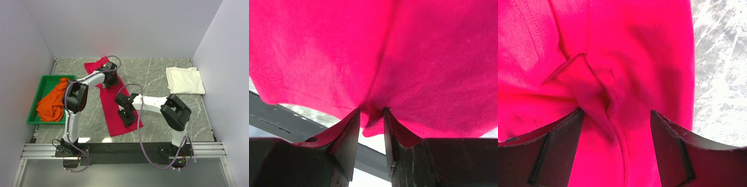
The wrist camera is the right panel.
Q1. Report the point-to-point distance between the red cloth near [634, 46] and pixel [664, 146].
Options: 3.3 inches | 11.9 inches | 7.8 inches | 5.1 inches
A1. 3.3 inches

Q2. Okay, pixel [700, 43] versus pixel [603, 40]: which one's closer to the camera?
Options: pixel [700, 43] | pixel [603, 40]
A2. pixel [603, 40]

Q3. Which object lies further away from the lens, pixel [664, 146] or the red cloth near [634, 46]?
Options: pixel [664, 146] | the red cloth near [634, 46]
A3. the red cloth near [634, 46]

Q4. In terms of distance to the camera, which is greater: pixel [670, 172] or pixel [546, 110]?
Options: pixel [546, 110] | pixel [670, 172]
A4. pixel [546, 110]

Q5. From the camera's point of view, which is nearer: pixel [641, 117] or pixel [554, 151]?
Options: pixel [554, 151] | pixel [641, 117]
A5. pixel [554, 151]

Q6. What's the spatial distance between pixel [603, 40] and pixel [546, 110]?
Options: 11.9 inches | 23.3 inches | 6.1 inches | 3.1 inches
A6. 3.1 inches

